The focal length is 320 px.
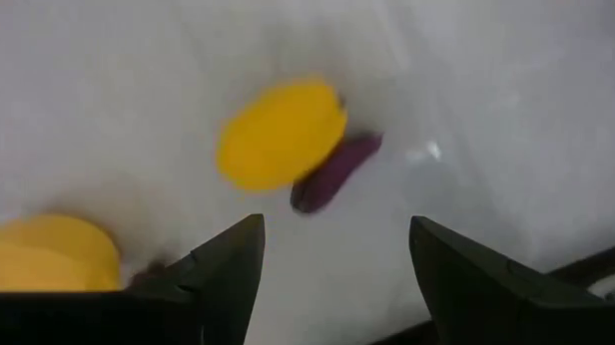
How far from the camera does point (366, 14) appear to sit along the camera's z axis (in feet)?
0.53

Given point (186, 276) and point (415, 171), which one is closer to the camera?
point (186, 276)

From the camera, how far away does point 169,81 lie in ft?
0.58

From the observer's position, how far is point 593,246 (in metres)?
0.20

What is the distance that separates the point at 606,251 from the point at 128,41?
306mm

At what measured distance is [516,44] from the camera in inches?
6.35

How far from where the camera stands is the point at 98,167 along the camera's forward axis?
0.20 m

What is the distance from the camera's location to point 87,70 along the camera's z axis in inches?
6.95

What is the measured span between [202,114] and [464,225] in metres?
0.17

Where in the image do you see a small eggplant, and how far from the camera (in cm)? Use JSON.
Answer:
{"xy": [334, 172], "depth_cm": 16.4}

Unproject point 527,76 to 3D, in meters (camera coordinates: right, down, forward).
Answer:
(0.115, -0.050, 0.166)

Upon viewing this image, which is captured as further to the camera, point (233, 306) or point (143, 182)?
point (143, 182)

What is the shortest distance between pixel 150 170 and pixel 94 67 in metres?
0.06

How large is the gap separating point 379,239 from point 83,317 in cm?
18.5

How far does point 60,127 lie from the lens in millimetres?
188

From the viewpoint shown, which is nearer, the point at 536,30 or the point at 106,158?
the point at 536,30

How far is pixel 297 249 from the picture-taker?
20.9 centimetres

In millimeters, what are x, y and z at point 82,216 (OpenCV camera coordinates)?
(-146, 29, 209)
